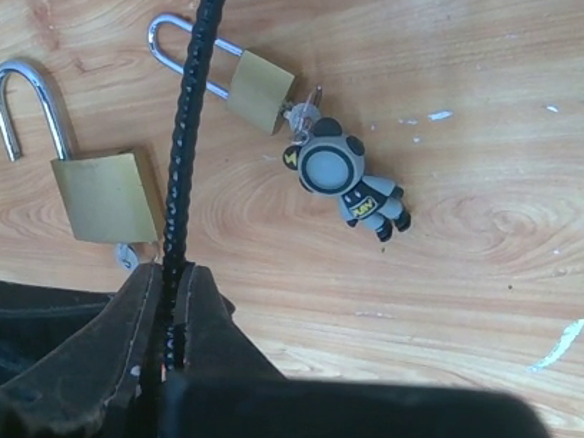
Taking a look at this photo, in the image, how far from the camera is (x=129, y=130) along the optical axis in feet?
1.045

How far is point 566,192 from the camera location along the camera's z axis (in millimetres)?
244

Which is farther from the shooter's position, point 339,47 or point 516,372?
point 516,372

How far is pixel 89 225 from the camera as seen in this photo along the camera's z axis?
0.338m

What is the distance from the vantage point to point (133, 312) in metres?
0.104

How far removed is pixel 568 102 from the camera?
0.757 feet

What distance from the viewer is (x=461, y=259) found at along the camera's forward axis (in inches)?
10.70

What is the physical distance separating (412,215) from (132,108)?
0.492 ft

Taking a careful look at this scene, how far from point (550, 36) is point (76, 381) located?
205 millimetres

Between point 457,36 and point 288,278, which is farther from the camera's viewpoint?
point 288,278

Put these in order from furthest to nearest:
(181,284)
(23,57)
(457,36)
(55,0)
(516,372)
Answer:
(23,57) > (55,0) > (516,372) > (457,36) > (181,284)

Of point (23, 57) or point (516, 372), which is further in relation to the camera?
point (23, 57)

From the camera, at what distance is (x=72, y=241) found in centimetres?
37.6

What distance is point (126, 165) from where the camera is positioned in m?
0.310

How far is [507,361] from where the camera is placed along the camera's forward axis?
283mm

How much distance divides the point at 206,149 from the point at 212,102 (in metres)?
0.025

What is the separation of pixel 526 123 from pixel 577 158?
2.1cm

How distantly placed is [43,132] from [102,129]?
48 millimetres

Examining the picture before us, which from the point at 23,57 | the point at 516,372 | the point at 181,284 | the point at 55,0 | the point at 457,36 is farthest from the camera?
the point at 23,57

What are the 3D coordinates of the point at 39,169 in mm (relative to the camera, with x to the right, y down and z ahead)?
(-157, -31, 363)

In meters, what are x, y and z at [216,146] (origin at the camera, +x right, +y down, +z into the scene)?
(-0.038, -0.036, 0.300)

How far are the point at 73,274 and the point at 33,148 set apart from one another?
0.286ft

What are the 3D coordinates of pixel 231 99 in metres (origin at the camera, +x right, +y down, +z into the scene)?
(-0.028, -0.053, 0.271)
